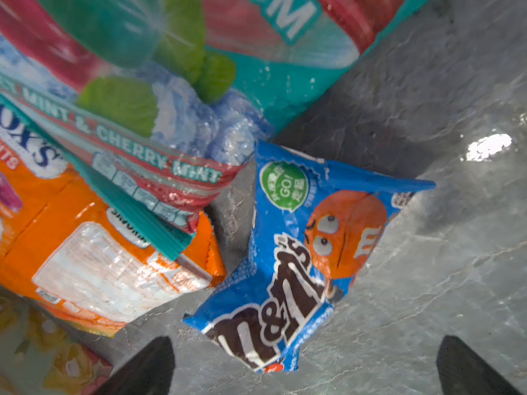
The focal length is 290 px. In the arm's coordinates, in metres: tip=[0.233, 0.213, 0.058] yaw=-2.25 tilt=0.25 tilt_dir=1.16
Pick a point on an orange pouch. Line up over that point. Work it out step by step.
Orange pouch: pixel (17, 207)
Where the gripper would land: (314, 313)
Gap right in the picture ~ -0.129 m
Gap up in the picture ~ 0.024 m
Picture right, in the arm's axes = (cos(yaw), sin(yaw)) = (cos(-2.25), sin(-2.25)) = (-0.628, -0.778)
Picture up, in the arm's axes = (-sin(yaw), cos(yaw)) = (0.778, -0.628)
Move = gap right * picture right + gap up * picture up = -0.129 * (-0.628, -0.778) + 0.024 * (0.778, -0.628) = (0.100, 0.085) m
Goal = tip + move = (0.233, 0.213) + (0.100, 0.085) = (0.333, 0.298) m
Length of the move = sqrt(0.100**2 + 0.085**2) = 0.131 m
Lined up before the move (within 0.02 m)? 0.131 >= 0.02, so no
